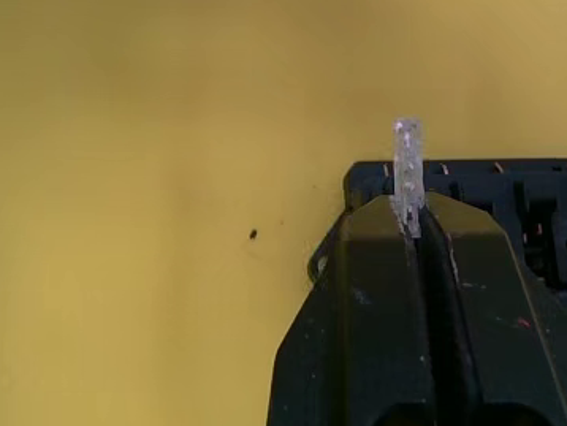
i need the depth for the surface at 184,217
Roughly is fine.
15 centimeters
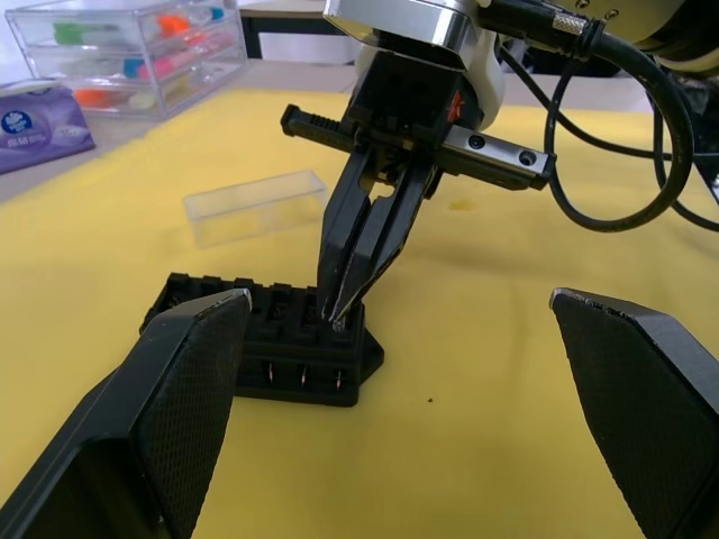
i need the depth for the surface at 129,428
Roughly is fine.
6 centimeters
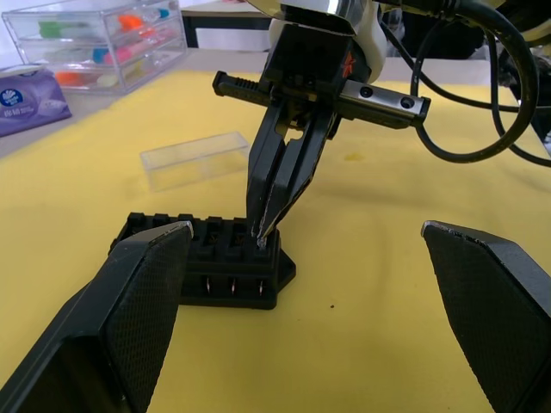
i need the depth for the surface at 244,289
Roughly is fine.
18 centimeters
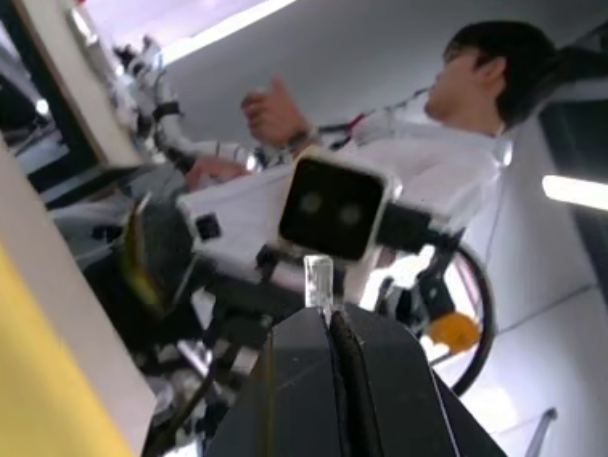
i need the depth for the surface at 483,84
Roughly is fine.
121 centimeters
